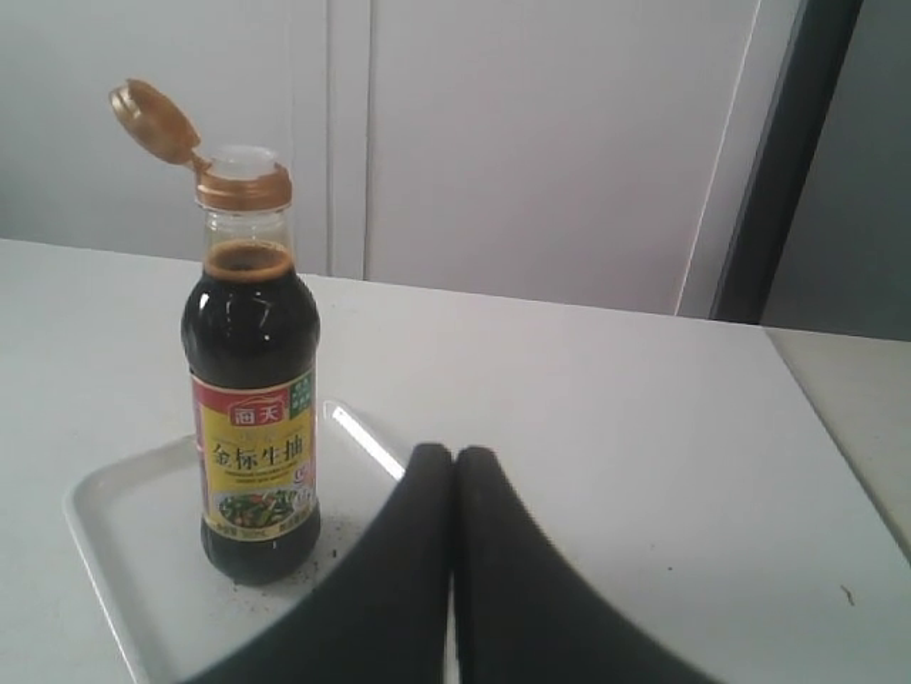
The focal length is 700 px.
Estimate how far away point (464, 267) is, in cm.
115.0
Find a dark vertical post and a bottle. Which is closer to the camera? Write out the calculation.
Dark vertical post: at (785, 158), depth ≈ 94.5 cm
Bottle: at (254, 426), depth ≈ 34.8 cm
Compare the depths: 34.8 < 94.5
Answer: bottle
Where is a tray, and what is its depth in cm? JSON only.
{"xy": [128, 570], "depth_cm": 40.4}
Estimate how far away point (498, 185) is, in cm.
107.5
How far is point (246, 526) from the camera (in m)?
0.38
